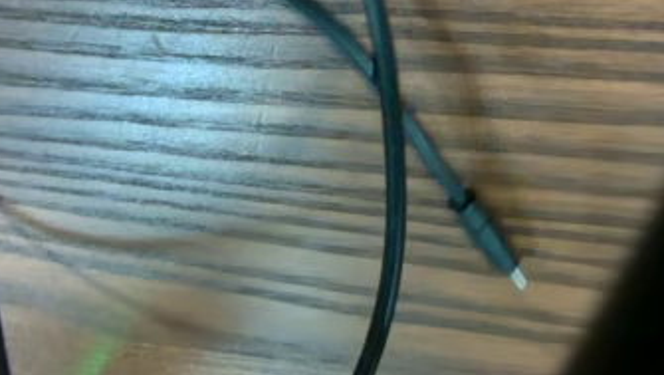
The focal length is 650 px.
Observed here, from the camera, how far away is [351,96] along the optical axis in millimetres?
125

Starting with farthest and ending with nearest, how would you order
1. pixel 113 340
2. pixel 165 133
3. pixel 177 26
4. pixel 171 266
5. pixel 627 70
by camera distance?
1. pixel 113 340
2. pixel 171 266
3. pixel 165 133
4. pixel 177 26
5. pixel 627 70

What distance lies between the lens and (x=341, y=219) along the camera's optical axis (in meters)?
0.148

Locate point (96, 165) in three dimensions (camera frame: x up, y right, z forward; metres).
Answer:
(0.005, -0.055, 0.160)

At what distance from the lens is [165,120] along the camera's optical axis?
0.144 meters

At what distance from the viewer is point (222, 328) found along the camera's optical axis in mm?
191

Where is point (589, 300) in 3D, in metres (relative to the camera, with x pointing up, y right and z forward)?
(-0.026, 0.059, 0.142)

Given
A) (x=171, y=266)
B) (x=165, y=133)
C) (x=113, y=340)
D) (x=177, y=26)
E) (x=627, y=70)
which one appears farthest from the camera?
(x=113, y=340)

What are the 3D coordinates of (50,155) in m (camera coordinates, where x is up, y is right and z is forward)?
(0.008, -0.067, 0.162)

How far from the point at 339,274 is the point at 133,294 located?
0.222 feet

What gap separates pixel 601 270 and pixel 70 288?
0.151 m

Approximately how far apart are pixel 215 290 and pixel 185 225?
0.025 m

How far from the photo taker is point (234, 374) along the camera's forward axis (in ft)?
0.680

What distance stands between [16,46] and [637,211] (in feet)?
0.432

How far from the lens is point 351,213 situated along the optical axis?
0.146 metres

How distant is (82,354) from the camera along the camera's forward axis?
0.743 ft

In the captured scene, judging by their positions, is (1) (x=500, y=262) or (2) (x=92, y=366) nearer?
(1) (x=500, y=262)

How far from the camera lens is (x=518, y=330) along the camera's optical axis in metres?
0.156

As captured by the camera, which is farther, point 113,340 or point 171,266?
point 113,340

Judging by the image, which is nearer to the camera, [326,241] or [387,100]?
[387,100]

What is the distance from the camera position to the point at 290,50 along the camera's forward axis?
12.2 centimetres

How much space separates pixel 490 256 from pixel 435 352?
42 mm
